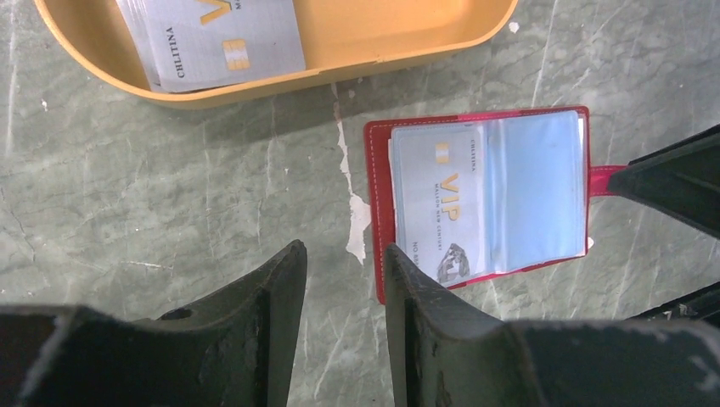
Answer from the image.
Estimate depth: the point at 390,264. 136mm
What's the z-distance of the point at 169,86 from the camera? 137mm
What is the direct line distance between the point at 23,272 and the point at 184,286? 64mm
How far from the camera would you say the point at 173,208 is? 171mm
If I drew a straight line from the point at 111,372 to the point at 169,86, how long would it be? 123mm
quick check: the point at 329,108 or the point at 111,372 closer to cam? The point at 111,372
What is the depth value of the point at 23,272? 155mm
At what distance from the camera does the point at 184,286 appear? 178mm
